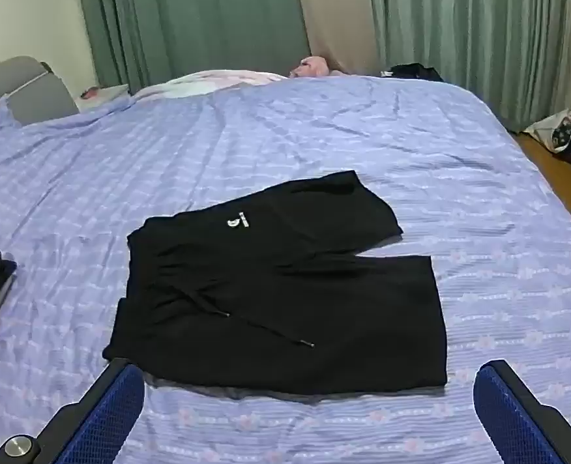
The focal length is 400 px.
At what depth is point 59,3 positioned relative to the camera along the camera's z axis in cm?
198.8

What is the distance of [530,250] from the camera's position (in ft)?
2.250

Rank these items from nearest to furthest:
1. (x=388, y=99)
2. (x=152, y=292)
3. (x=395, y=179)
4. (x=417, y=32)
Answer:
(x=152, y=292)
(x=395, y=179)
(x=388, y=99)
(x=417, y=32)

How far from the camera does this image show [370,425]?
0.457 meters

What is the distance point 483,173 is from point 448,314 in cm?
49.2

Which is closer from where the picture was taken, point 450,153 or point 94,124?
point 450,153

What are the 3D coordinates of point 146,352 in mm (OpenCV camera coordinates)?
(-216, 184, 576)

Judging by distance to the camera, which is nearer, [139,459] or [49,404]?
[139,459]

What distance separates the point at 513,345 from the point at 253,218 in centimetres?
54.2

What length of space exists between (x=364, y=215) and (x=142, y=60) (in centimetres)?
212.8

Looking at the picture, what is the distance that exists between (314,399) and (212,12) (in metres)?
2.278

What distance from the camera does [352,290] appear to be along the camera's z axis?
0.640 meters

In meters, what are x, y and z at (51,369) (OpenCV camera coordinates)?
(-0.406, 0.230, 0.575)

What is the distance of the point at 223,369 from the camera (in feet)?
1.773

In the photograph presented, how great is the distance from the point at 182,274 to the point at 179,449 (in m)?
0.316

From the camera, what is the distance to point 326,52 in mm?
2207

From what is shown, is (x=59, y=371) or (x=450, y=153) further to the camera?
(x=450, y=153)

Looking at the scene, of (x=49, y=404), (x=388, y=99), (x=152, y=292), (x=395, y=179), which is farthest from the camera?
(x=388, y=99)

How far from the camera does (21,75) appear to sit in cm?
151.9

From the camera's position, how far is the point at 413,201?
2.735 feet

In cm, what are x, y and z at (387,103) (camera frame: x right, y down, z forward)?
(35.6, -45.8, 133.7)

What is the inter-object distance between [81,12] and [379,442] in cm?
294.4

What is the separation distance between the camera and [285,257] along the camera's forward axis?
0.711 metres
